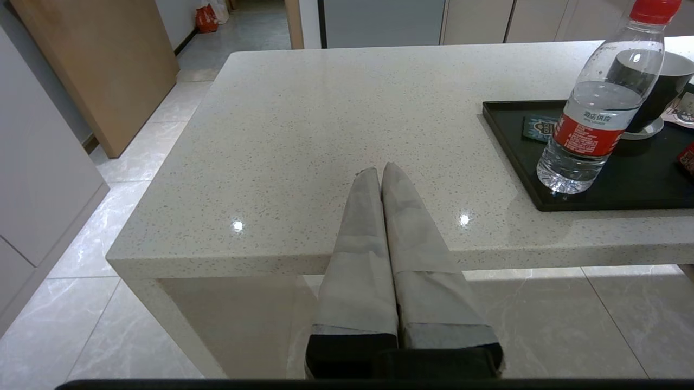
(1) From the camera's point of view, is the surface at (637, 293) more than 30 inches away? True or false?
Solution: True
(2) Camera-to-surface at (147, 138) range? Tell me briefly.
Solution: Around 84.2 inches.
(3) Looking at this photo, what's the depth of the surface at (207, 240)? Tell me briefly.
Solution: Roughly 15.2 inches.
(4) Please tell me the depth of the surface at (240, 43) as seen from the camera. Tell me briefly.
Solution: Roughly 137.2 inches from the viewpoint.
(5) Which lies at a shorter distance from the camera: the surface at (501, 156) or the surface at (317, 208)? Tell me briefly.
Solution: The surface at (317, 208), it seems.
